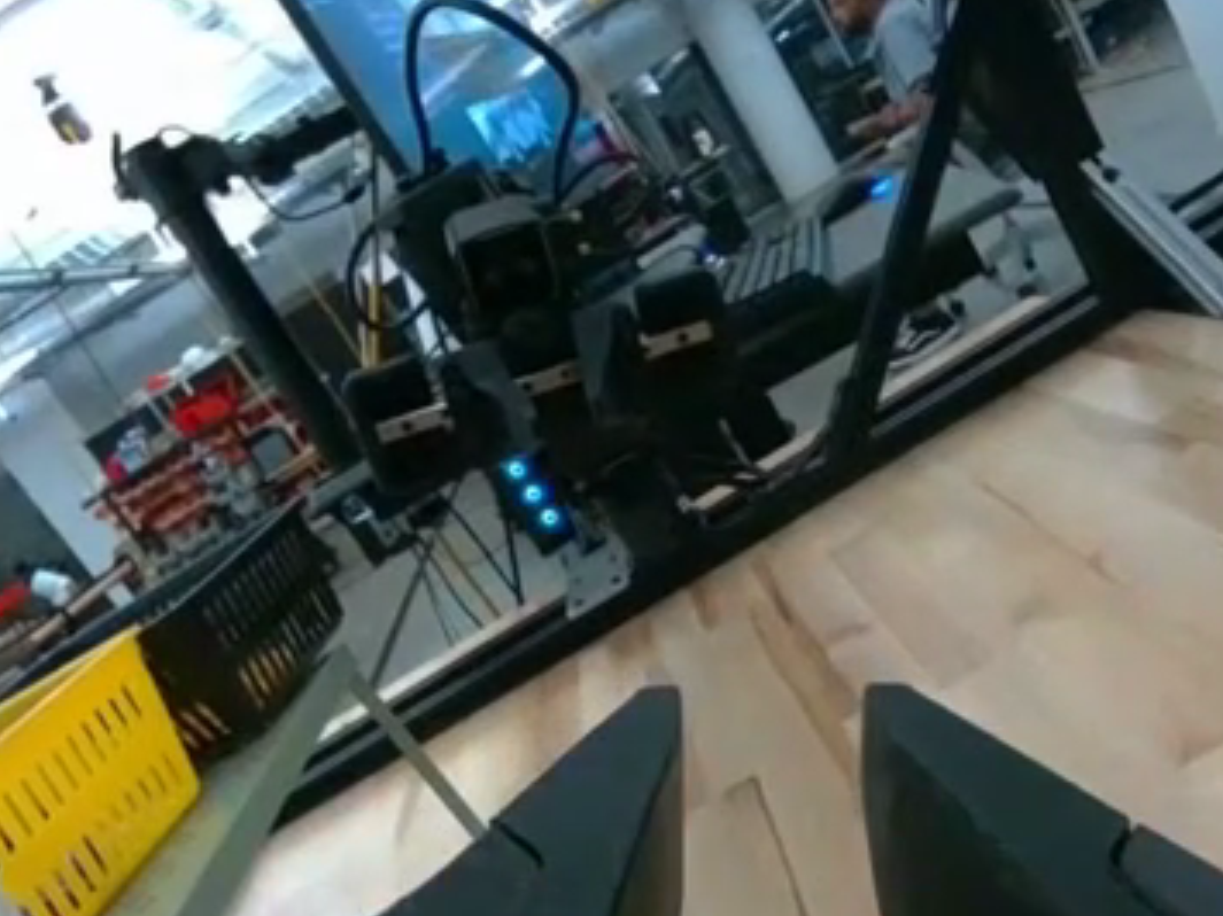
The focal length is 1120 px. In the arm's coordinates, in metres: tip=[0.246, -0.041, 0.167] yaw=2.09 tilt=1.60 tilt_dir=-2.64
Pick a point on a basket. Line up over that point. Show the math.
Basket: at (239, 635)
Going straight down, the gripper lands: below the picture
Offset right in the picture ≈ -0.198 m
Offset up in the picture ≈ 0.270 m
Picture right, in the arm's axes = (cos(yaw), sin(yaw)) = (cos(2.09), sin(2.09)) = (-0.496, 0.868)
Picture up, in the arm's axes = (-sin(yaw), cos(yaw)) = (-0.868, -0.496)
Move = offset right × picture right + offset up × picture up = -0.198 × (-0.496, 0.868) + 0.270 × (-0.868, -0.496) = (-0.136, -0.306) m
New position = tip + move = (0.246, -0.041) + (-0.136, -0.306) = (0.110, -0.347) m
Distance to move = √((-0.136)² + (-0.306)²) = 0.335 m
Lined up already (within 0.02 m)? 0.335 ≥ 0.02, so no
